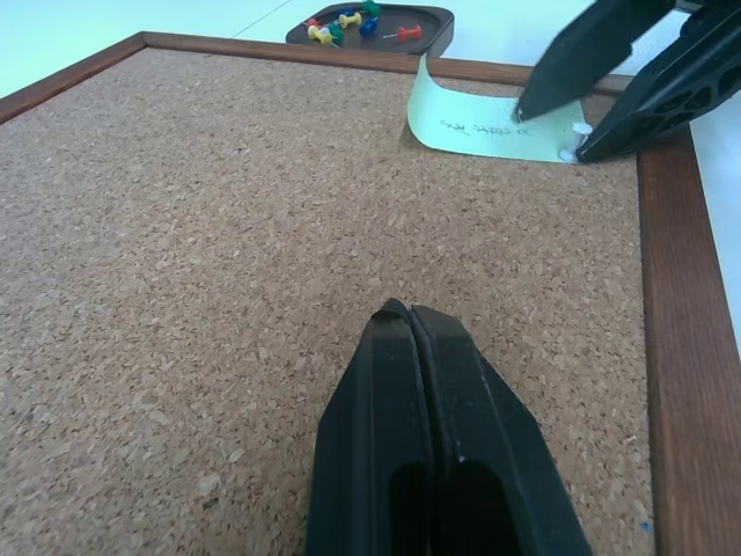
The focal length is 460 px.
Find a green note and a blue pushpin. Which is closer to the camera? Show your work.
Green note: at (448, 121), depth ≈ 18.1 cm
Blue pushpin: at (368, 28), depth ≈ 26.4 cm
Compare the depths: 18.1 < 26.4
Closer to the camera: green note
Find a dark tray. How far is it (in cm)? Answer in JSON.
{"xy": [435, 20], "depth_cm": 27.8}
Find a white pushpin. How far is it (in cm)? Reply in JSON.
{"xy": [582, 130], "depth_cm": 16.9}
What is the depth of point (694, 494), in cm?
8.0
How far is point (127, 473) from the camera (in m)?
0.09
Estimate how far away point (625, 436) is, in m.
0.09
